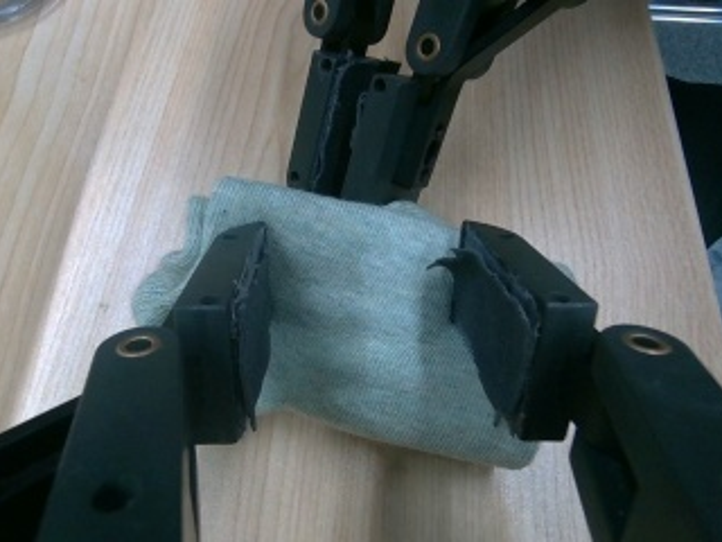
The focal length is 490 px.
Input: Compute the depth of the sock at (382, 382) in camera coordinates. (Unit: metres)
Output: 0.100 metres
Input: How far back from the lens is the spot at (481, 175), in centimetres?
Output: 14.3 centimetres
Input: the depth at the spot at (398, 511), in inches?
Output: 4.3 inches
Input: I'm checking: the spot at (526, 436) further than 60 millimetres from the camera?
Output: yes
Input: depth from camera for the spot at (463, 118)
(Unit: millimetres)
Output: 151 millimetres
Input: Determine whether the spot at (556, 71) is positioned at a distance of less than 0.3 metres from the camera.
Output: yes
